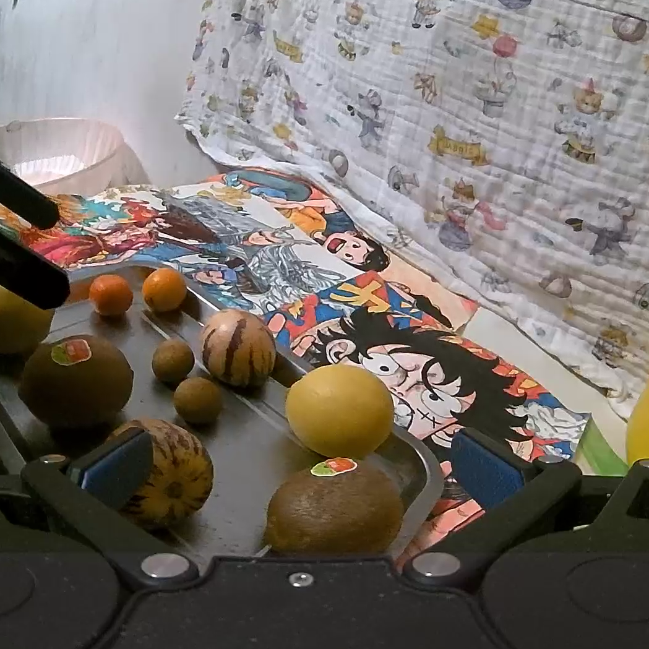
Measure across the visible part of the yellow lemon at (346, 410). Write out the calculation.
Physical span ≈ 6.4 cm
Edges: (284, 406), (394, 414)
Apparent span = √((394 − 284)² + (414 − 406)²) = 110 px
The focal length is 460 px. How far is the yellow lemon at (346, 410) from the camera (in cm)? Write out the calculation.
Depth = focal length × physical span / apparent span = 460 × 6.4 / 110 = 26.8 cm
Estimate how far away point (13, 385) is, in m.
0.245
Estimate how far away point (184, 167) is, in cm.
87.5
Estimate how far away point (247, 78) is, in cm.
66.0
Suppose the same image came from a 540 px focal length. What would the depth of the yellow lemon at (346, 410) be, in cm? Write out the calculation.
Depth = focal length × physical span / apparent span = 540 × 6.4 / 110 = 31.4 cm
